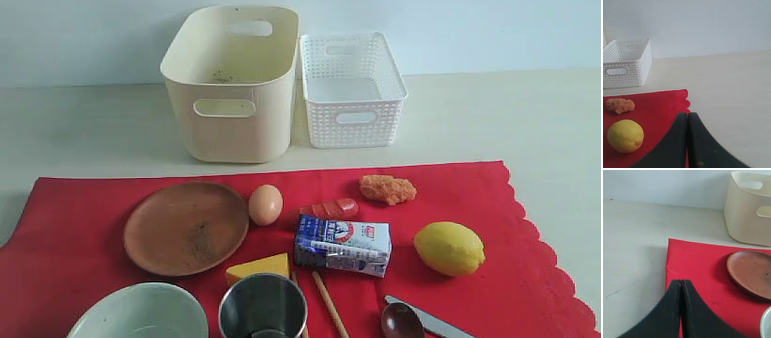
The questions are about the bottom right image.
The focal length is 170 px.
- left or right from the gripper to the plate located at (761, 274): right
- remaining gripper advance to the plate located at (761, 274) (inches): 8.8
